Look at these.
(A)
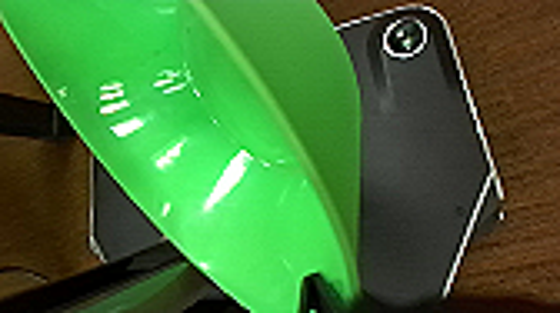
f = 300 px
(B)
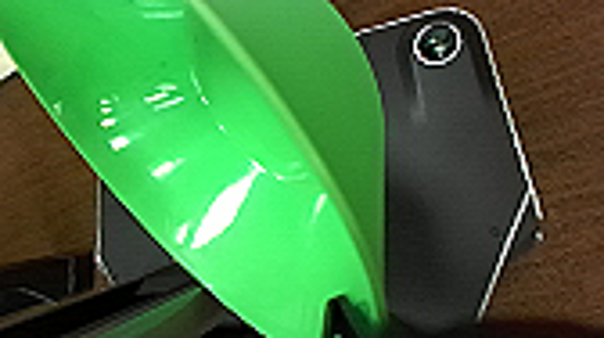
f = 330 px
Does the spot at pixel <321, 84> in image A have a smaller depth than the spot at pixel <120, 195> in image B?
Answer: yes
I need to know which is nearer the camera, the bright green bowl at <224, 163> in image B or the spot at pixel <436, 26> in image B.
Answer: bright green bowl at <224, 163> in image B
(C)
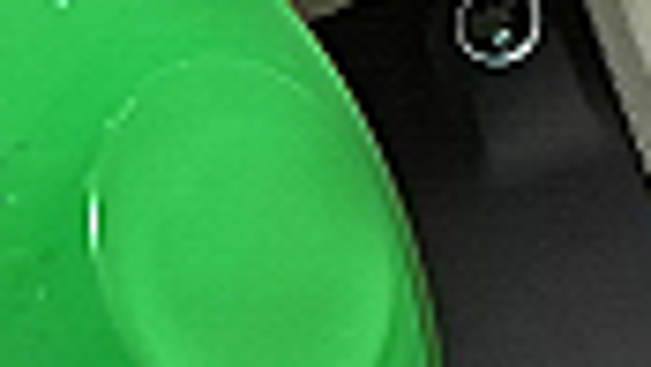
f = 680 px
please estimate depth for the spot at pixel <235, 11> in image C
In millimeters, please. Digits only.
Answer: 167
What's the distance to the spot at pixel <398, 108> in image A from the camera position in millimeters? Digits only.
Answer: 400
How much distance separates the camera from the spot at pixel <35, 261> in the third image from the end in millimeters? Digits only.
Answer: 818
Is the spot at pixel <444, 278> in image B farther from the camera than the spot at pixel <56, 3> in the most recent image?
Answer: yes
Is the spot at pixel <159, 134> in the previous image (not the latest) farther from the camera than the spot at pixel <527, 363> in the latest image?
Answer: no
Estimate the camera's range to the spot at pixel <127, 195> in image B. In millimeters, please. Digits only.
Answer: 202
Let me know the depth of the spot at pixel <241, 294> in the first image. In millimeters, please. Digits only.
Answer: 177
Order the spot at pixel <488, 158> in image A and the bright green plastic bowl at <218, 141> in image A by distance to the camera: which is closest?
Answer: bright green plastic bowl at <218, 141> in image A
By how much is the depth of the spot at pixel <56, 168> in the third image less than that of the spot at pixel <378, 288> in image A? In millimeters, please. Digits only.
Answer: 175
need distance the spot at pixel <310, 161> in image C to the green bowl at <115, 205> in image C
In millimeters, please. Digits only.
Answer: 65
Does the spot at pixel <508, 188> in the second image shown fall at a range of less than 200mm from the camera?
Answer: no
